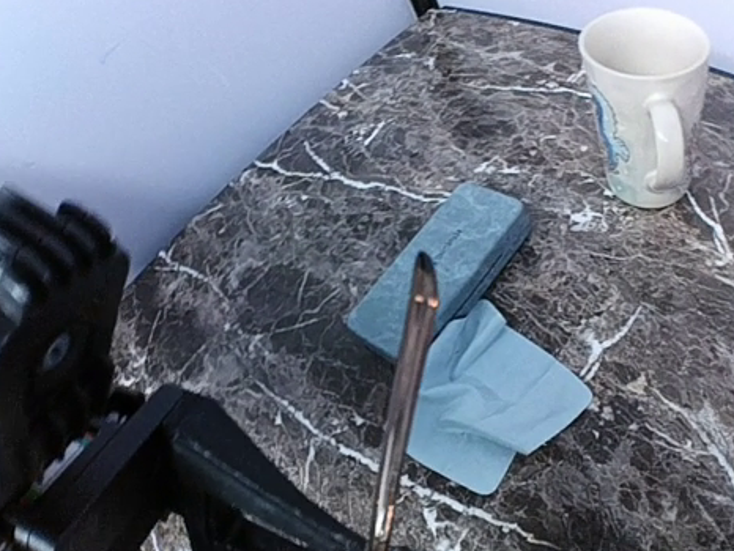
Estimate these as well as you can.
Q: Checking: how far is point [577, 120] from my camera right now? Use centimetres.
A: 48.7 centimetres
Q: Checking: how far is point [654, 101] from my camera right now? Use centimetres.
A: 29.9 centimetres
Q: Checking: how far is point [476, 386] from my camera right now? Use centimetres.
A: 36.3 centimetres
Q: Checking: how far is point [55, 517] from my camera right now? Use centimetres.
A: 10.7 centimetres
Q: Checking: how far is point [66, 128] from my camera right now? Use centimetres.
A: 53.3 centimetres
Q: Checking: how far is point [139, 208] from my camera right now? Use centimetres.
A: 63.1 centimetres
